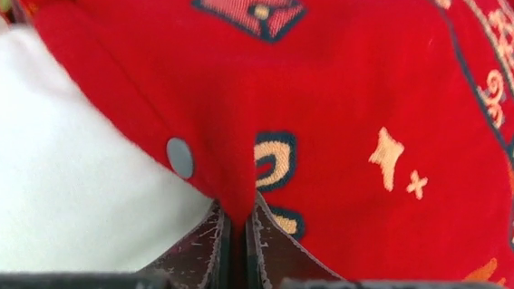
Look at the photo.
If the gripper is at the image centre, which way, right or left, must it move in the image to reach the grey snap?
left
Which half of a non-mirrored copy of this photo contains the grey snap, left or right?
left
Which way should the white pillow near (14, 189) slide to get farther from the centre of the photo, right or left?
left
